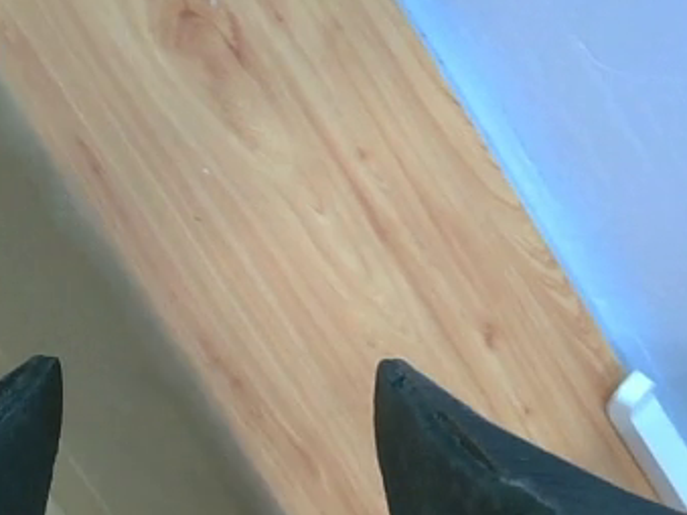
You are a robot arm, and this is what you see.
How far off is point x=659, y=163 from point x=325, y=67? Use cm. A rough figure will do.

22cm.

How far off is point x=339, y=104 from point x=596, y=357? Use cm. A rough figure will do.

26cm.

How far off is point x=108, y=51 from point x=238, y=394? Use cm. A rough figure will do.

21cm.

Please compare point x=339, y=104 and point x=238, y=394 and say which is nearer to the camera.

Point x=238, y=394.

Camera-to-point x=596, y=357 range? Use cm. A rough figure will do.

60cm.

